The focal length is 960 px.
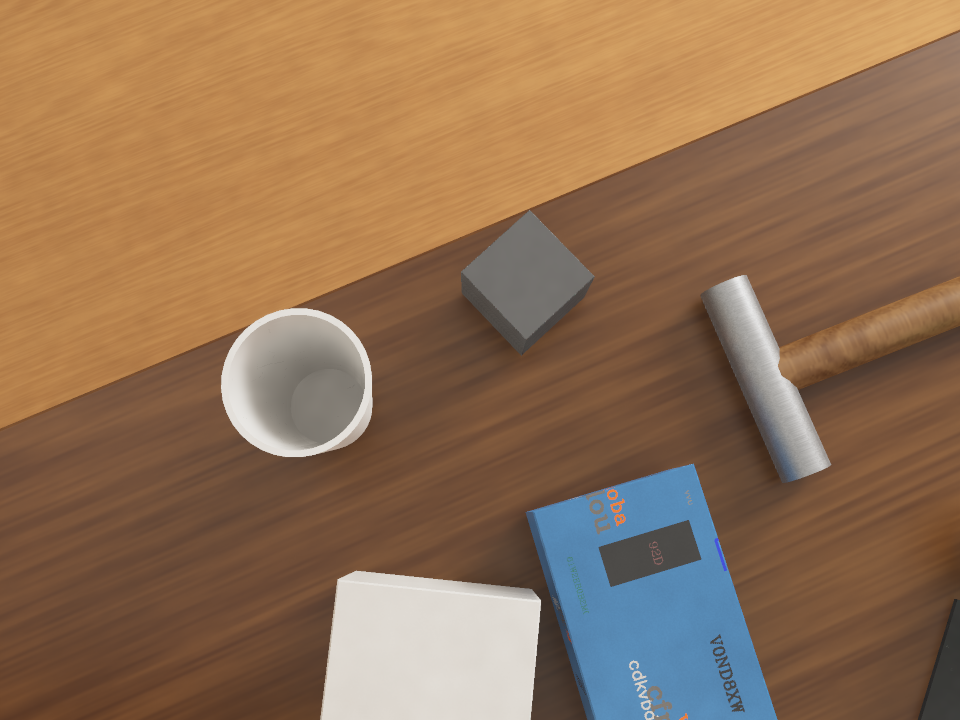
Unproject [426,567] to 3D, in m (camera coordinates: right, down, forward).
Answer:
(-0.029, 0.111, 0.515)

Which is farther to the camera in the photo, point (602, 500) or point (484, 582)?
point (484, 582)

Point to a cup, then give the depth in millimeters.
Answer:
(298, 384), 526 millimeters

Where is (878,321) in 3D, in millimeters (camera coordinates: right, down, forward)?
(212, -21, 514)

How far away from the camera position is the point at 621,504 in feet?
1.51

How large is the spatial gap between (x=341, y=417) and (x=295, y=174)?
2.885 feet

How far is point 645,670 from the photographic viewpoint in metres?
0.45

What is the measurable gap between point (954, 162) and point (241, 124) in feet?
3.35

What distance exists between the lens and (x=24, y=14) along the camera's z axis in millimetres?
1370

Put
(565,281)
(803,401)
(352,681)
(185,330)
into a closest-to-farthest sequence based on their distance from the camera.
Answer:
(352,681) → (565,281) → (803,401) → (185,330)

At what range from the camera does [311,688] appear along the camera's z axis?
50.5 centimetres

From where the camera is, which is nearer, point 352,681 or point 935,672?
point 352,681

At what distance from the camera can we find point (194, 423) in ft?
1.73

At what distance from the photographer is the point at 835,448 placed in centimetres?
52.7

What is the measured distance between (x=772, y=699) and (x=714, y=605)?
94mm

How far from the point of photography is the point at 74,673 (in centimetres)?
50.5

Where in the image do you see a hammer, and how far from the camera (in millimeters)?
(813, 359), 509 millimeters

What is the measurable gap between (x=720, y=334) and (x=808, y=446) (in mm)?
74

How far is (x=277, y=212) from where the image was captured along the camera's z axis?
1.33 meters
